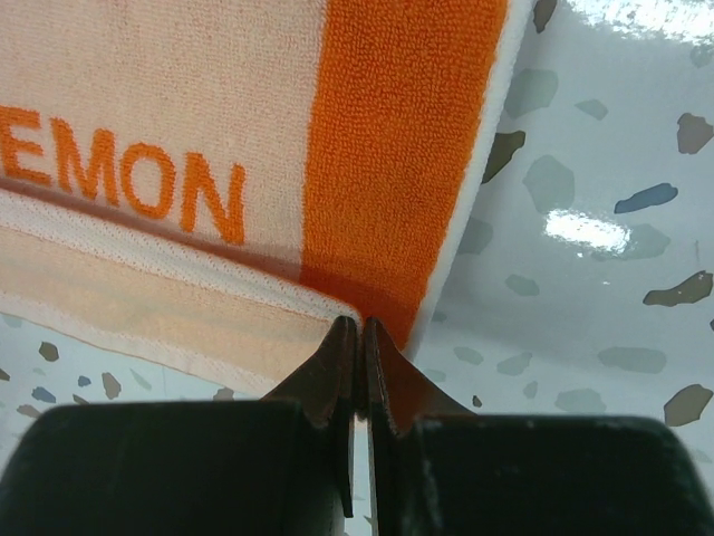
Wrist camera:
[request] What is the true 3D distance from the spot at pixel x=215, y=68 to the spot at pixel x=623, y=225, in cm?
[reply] 13 cm
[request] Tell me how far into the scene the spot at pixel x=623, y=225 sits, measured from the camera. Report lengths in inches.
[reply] 5 in
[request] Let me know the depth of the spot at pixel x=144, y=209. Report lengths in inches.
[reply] 7 in
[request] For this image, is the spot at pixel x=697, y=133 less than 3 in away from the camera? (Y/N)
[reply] N
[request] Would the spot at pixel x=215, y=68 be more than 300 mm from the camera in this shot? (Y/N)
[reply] N
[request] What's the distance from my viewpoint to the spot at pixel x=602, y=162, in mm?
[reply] 126 mm
